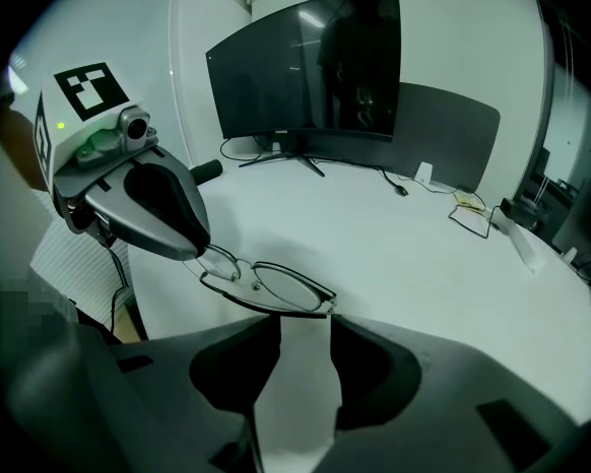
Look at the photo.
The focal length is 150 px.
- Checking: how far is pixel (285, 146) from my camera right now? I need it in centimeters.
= 56.6
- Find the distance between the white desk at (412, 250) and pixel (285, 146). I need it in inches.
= 22.8
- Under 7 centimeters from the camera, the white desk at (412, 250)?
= no
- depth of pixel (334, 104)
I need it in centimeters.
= 30.5
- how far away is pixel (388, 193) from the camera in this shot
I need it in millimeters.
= 307
